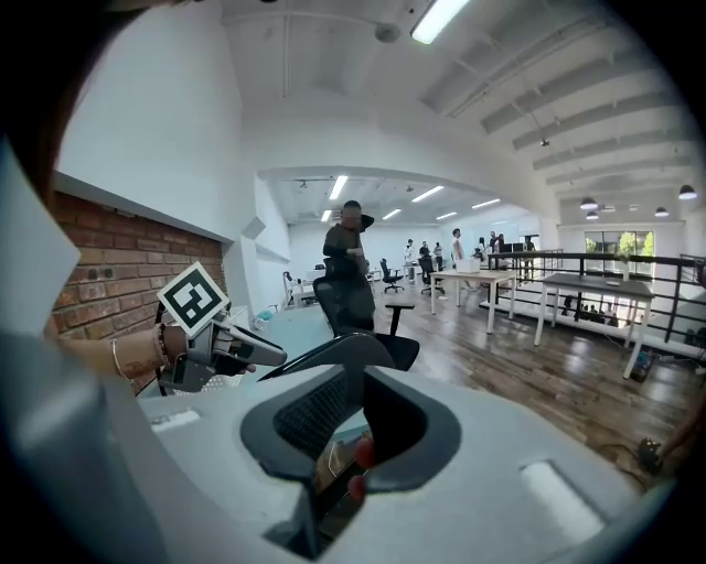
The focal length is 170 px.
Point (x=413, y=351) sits 108.2cm from the camera.
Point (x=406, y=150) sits 173.2cm from the camera.
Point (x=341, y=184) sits 319.9cm from the camera.
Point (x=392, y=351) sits 112.1cm from the camera.
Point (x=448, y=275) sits 236.4cm from the camera.
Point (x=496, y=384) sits 100.0cm from the camera.
